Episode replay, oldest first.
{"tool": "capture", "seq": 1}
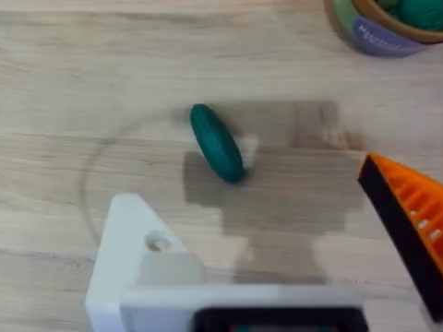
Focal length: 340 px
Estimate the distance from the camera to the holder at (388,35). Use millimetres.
313
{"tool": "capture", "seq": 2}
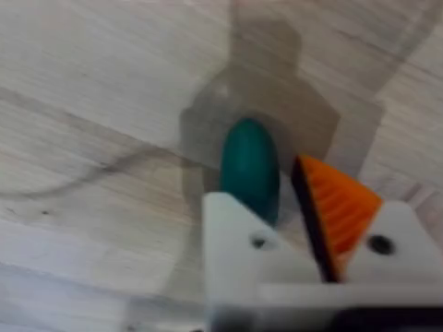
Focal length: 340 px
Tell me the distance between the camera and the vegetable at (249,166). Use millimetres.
175
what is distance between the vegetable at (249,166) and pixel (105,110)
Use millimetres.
78
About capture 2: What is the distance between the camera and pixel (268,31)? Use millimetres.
151
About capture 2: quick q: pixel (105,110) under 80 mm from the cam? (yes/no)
No.
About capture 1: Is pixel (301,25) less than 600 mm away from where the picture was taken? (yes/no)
Yes.
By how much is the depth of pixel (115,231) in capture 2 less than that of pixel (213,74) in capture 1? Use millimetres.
173
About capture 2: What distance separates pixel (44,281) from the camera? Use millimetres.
223
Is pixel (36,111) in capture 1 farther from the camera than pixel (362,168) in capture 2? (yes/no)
Yes.
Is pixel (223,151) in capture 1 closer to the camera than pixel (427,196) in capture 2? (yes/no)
No.
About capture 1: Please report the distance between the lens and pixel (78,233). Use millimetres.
374
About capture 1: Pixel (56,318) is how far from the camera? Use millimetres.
370
